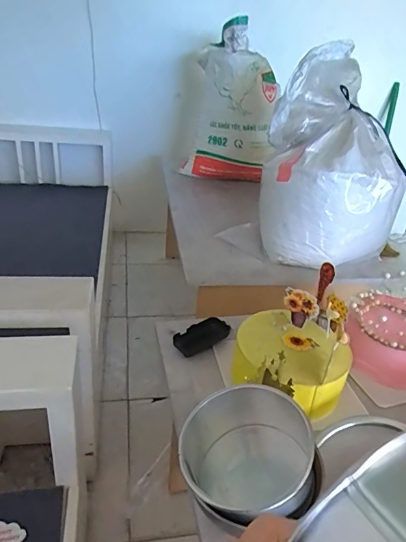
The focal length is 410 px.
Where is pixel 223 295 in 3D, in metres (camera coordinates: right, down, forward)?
(0.050, 0.061, 1.008)

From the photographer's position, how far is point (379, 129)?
3.511 feet

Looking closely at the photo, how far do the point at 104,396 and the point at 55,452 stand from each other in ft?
1.931

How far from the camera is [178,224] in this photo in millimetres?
1233

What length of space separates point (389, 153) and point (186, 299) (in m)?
1.357

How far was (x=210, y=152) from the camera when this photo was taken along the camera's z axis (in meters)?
1.525

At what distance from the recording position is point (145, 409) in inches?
48.38

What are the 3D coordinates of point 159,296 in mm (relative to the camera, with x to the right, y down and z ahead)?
(-226, 134, 2140)

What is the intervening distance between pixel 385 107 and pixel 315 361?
195.5 cm

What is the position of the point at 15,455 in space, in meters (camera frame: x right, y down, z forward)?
(-0.467, 0.459, 1.021)

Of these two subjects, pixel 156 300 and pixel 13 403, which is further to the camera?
pixel 156 300

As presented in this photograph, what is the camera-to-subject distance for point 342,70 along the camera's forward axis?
109.3 cm

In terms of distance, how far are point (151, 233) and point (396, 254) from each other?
1345 millimetres

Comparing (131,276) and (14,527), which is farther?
(131,276)

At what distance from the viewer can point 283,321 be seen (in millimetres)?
681

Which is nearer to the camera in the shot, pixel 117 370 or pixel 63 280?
pixel 63 280

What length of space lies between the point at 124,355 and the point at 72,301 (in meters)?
0.681

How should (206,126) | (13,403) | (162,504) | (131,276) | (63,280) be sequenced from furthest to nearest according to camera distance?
(131,276) → (206,126) → (162,504) → (63,280) → (13,403)

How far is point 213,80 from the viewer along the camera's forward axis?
1.435 m

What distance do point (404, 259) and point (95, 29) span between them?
194.9 centimetres

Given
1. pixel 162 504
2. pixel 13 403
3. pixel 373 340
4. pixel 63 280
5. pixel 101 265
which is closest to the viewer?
pixel 13 403

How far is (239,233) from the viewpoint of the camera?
46.44 inches

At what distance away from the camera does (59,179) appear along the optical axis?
2.021 m
